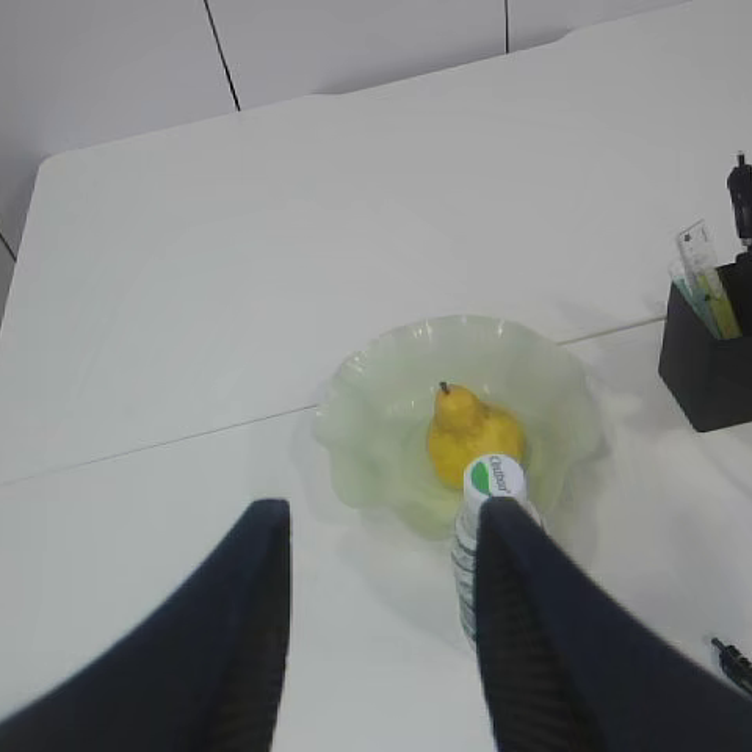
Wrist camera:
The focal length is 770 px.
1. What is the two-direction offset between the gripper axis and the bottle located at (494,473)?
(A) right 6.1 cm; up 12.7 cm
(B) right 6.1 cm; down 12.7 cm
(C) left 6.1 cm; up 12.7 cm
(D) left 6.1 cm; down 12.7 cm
B
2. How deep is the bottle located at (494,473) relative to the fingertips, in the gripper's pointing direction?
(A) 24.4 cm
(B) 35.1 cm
A
